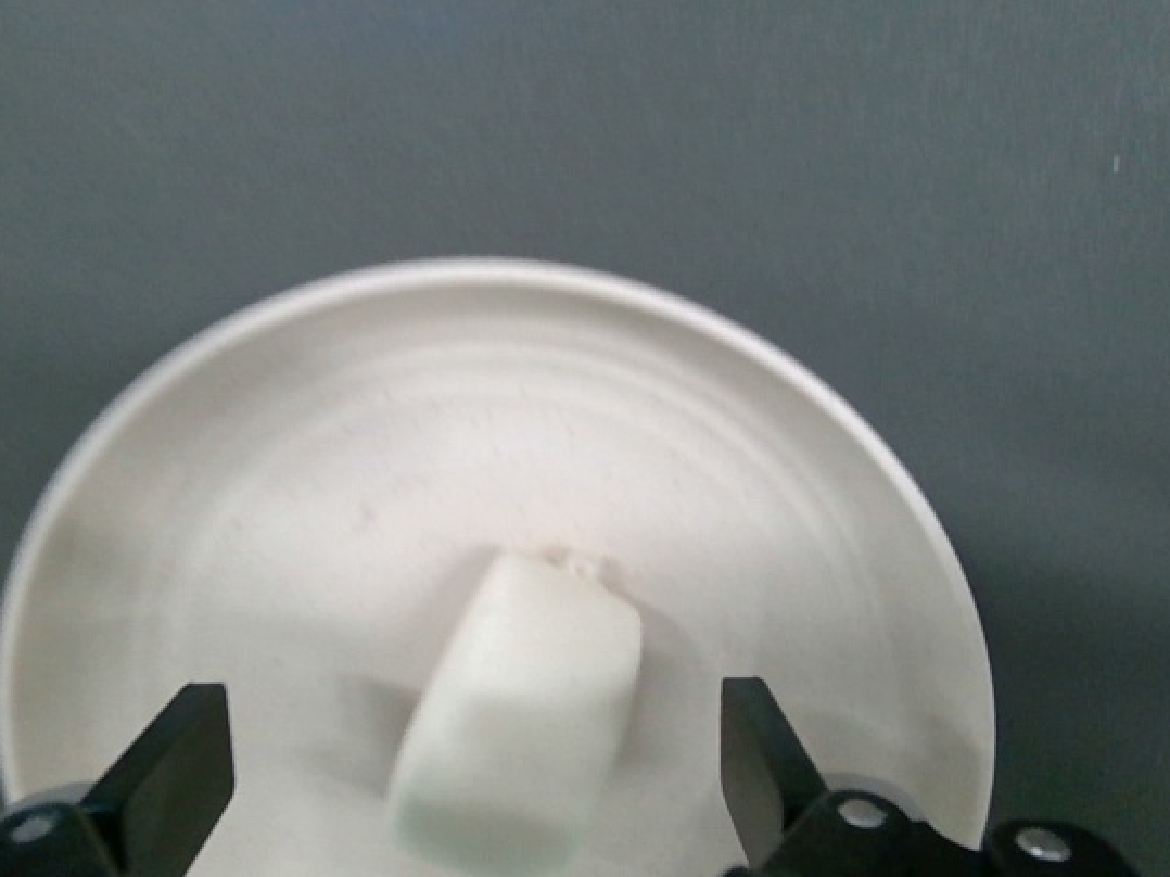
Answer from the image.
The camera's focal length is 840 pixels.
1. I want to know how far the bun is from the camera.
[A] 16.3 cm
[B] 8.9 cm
A
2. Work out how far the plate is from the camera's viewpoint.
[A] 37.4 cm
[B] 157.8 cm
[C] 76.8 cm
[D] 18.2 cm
D
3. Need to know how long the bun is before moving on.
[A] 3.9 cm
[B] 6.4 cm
B
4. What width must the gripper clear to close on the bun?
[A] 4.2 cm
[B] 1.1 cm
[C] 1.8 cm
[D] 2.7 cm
A
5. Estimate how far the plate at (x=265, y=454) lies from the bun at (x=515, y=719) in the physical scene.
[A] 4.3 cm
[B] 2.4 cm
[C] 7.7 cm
C
